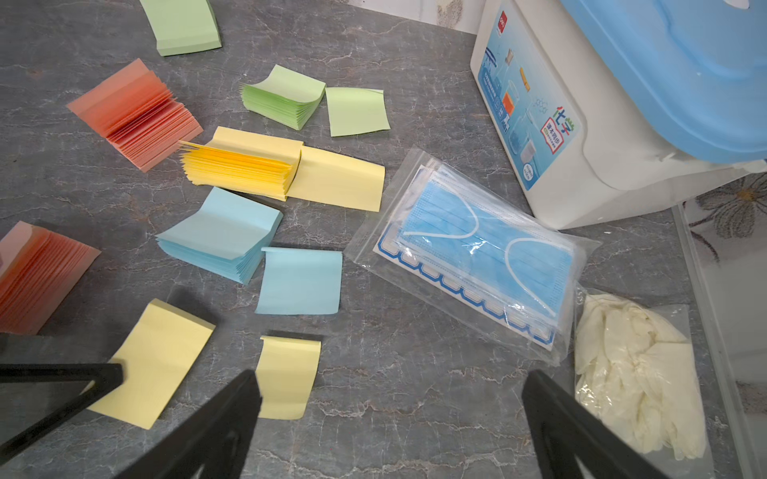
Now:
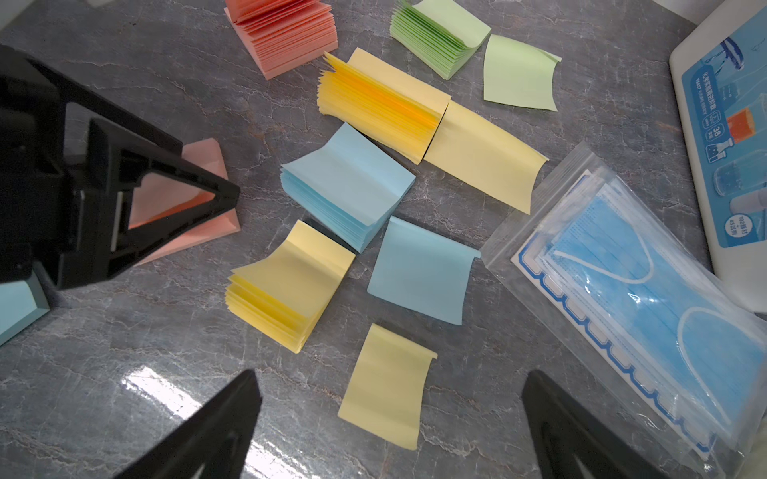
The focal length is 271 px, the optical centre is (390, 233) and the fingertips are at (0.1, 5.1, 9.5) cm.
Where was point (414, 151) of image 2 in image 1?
[277, 192]
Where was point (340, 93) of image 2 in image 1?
[203, 166]
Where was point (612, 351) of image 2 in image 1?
[465, 293]
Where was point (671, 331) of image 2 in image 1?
[501, 262]
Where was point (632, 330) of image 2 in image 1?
[472, 271]
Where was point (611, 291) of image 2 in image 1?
[450, 248]
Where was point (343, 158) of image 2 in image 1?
[215, 214]
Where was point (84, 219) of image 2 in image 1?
out of view
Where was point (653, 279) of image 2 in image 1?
[479, 229]
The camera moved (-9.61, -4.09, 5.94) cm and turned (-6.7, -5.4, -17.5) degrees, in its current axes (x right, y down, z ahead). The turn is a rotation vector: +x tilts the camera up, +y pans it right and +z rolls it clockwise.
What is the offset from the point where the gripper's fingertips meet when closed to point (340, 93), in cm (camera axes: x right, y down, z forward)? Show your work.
In image 1: (203, 166)
Lens distortion: small
Without the rotation = (203, 166) rotated by (6.7, 5.4, 17.5) degrees = (263, 87)
Disparity in x = 263 - 340 = -77 px
Pixels from centre = 263 - 390 = -127 px
Depth = (focal length · move right - pixels from centre · move ahead) / disparity = (271 · (-9.61) - (-127) · 5.94) / (-77) = (-2604.31 - (-754.38)) / (-77) = -1849.93 / (-77) = 24.0 cm
Right of the camera ≈ -4.4 cm
Down from the camera ≈ -11.6 cm
Offset = (right, down, depth) - fingertips = (-4.4, -11.6, 24.0) - (0.1, 5.1, 9.5) = (-4.5, -16.7, 14.5) cm
Between the fingers? no
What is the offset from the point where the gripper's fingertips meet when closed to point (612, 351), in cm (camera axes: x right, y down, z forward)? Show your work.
In image 1: (465, 293)
Lens distortion: small
Without the rotation = (465, 293) rotated by (6.7, 5.4, 17.5) degrees = (474, 286)
Disparity in x = 474 - 612 = -138 px
Pixels from centre = 474 - 390 = 84 px
Depth = (focal length · move right - pixels from centre · move ahead) / disparity = (271 · (-9.61) - 84 · 5.94) / (-138) = (-2604.31 - 498.96) / (-138) = -3103.27 / (-138) = 22.5 cm
Right of the camera ≈ 18.5 cm
Down from the camera ≈ 9.3 cm
Offset = (right, down, depth) - fingertips = (18.5, 9.3, 22.5) - (0.1, 5.1, 9.5) = (18.4, 4.2, 13.0) cm
Between the fingers? no
